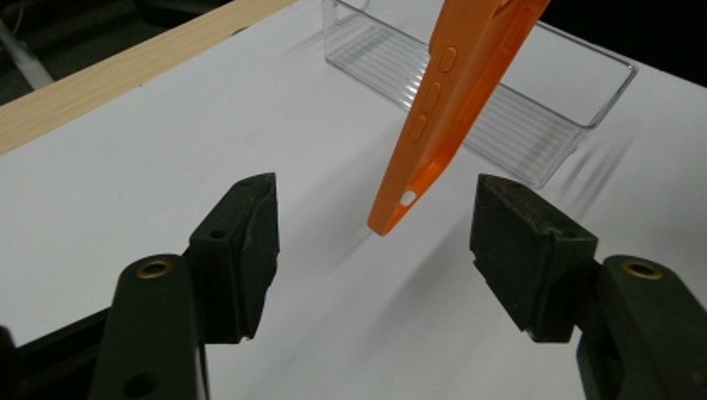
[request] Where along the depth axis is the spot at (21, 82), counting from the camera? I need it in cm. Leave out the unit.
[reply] 130.6
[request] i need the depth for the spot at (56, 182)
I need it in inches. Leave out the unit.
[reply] 11.7
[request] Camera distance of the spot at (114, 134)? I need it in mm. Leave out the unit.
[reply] 327
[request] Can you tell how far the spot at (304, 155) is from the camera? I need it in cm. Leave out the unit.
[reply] 32.2
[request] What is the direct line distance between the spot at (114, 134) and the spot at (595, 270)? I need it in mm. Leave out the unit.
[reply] 373
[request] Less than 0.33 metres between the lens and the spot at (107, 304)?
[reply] yes
